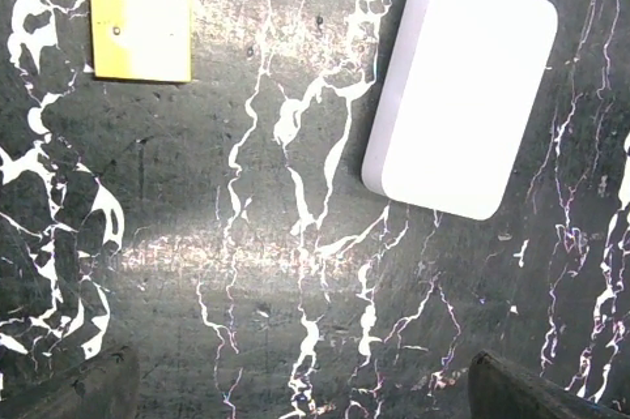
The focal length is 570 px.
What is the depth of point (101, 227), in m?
0.24
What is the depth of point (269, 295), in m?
0.28
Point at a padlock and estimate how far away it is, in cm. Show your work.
Location: (141, 21)
Edges: (92, 28), (190, 28)
Span in the image = 190 - 92 = 98 px
Real span: about 3.6 cm
Depth = focal length * real span / span in the image = 570 * 3.6 / 98 = 20.9 cm
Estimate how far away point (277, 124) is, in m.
0.25
